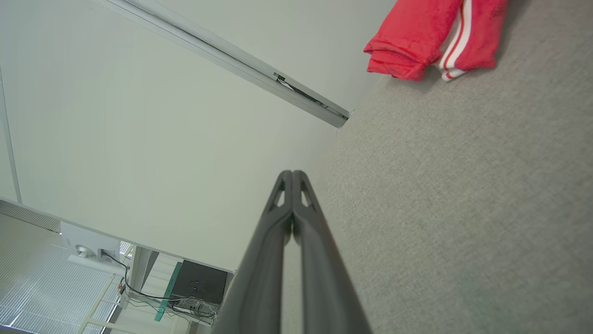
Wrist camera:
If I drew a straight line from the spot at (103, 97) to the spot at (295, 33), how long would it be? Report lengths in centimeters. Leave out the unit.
62.0
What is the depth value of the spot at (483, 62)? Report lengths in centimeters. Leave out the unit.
18.3
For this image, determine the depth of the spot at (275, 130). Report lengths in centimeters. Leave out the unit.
75.5
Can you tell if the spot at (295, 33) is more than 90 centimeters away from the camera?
No
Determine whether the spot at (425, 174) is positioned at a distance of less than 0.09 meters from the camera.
No
